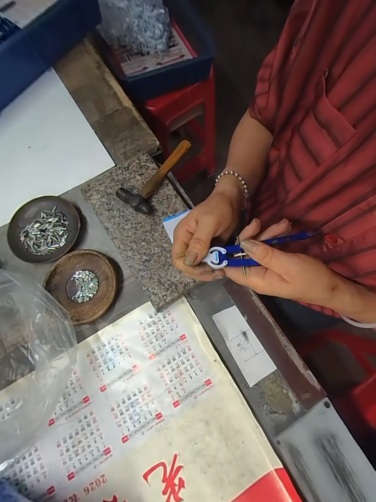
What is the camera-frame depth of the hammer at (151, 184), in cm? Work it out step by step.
Edge pixels: (117, 197), (190, 143)
Physical size across the line of sight ≈ 15.3 cm
Size in pixels = sqrt((190 - 117)^2 + (197 - 143)^2) = 91 px
Focal length ≈ 210 px
Depth = focal length * physical size / size in pixels = 210 * 15.3 / 91 = 35.3 cm
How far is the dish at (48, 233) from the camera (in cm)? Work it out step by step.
Edge pixels: (7, 229), (80, 229)
Physical size across the line of sight ≈ 12.4 cm
Size in pixels = 80 - 7 = 73 px
Depth = focal length * physical size / size in pixels = 210 * 12.4 / 73 = 35.7 cm
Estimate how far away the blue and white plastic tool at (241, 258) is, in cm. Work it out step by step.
Edge pixels: (207, 253), (312, 236)
Physical size across the line of sight ≈ 12.6 cm
Size in pixels = sqrt((312 - 207)^2 + (253 - 236)^2) = 106 px
Depth = focal length * physical size / size in pixels = 210 * 12.6 / 106 = 25.0 cm
